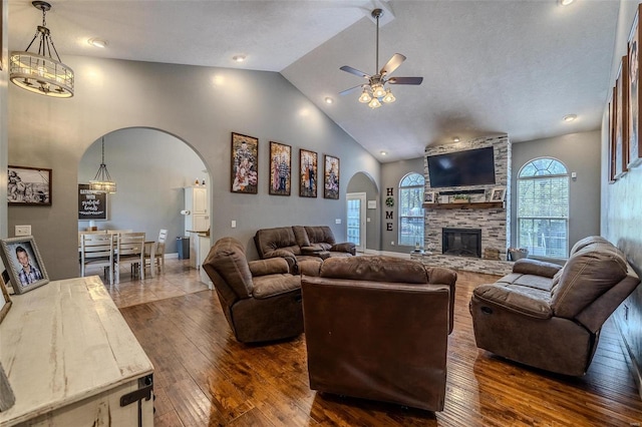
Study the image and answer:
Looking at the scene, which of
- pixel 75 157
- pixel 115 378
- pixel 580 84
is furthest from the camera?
pixel 580 84

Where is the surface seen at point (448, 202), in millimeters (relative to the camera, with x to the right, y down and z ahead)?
(3124, -257, 6926)

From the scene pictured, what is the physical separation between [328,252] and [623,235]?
4.27 m

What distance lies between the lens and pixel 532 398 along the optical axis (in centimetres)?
202

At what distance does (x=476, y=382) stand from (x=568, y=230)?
551 cm

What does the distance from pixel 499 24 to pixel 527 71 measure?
111cm

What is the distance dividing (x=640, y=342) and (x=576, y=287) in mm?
699

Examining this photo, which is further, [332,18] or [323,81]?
[323,81]

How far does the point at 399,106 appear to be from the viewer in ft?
19.4

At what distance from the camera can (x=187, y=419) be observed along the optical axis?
183 centimetres

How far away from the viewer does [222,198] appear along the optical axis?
5.00 metres

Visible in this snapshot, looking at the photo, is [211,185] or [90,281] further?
[211,185]

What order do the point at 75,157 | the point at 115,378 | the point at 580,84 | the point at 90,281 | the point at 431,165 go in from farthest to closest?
the point at 431,165, the point at 580,84, the point at 75,157, the point at 90,281, the point at 115,378

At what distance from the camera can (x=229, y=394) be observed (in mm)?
2084

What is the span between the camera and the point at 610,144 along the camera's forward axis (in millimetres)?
3828

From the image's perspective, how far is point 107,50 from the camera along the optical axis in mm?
3658

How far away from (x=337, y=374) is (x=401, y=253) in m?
7.03

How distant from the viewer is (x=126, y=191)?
7.40 meters

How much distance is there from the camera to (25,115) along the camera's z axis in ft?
11.0

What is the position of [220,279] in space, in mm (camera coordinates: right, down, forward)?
(-958, 625, 2695)

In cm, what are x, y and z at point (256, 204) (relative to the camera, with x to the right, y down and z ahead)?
(-126, -17, 552)

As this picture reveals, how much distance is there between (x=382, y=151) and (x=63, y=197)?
22.8 feet

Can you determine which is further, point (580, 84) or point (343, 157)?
point (343, 157)
